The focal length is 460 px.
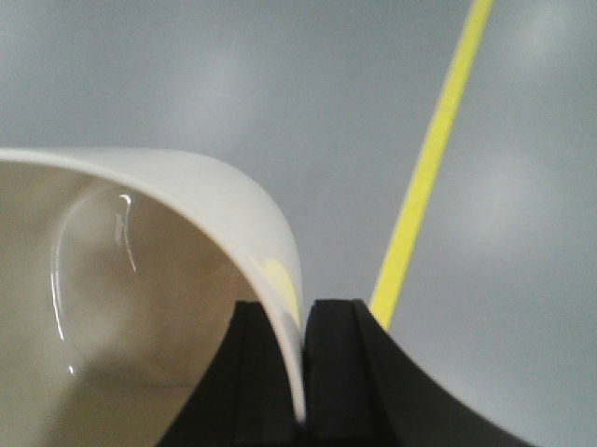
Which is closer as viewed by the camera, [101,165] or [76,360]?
[101,165]

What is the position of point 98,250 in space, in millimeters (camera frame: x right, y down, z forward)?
(-77, 16, 179)

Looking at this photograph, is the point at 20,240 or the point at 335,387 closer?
the point at 335,387

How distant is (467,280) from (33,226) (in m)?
1.264

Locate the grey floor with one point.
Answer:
(234, 84)

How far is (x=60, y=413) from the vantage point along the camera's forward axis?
6.75 inches

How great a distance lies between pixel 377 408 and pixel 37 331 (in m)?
0.155

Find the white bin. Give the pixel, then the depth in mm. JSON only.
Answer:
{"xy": [141, 308], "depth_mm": 187}

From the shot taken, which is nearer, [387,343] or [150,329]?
[387,343]

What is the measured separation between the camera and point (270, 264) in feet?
0.346

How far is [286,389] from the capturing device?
84 mm

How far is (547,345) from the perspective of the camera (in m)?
1.292

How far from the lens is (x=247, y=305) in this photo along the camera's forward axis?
0.108 metres

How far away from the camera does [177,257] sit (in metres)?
0.180

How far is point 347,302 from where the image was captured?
0.110 meters

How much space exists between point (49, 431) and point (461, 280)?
119.0 centimetres

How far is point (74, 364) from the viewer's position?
18.7 centimetres

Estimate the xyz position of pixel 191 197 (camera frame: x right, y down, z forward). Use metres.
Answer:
(-0.022, -0.002, 0.096)

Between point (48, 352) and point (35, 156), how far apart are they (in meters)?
0.115
